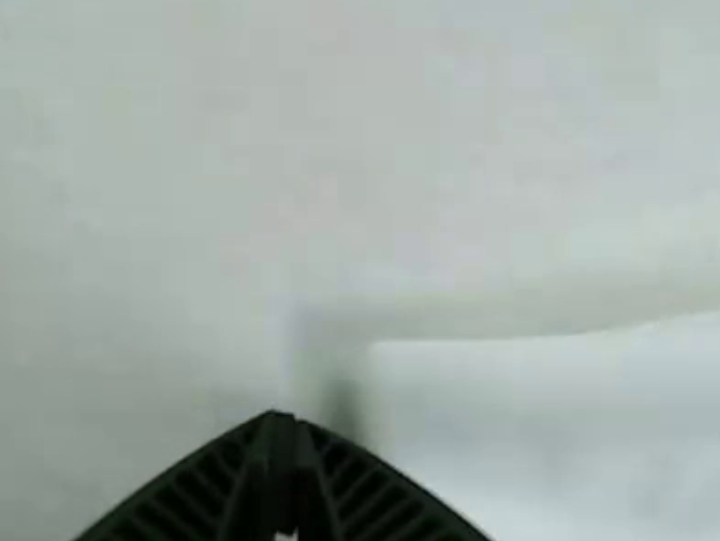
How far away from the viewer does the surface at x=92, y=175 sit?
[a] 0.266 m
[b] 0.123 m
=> [b] 0.123 m
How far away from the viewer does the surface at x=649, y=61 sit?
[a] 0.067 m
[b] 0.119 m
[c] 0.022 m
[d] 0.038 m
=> [b] 0.119 m
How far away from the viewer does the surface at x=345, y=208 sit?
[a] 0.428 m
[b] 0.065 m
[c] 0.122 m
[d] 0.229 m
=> [c] 0.122 m
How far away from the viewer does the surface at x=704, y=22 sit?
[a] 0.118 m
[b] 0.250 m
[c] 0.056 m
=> [a] 0.118 m
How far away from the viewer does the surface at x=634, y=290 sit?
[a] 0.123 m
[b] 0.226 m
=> [a] 0.123 m
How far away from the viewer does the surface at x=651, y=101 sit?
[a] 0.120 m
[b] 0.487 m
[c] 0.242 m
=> [a] 0.120 m
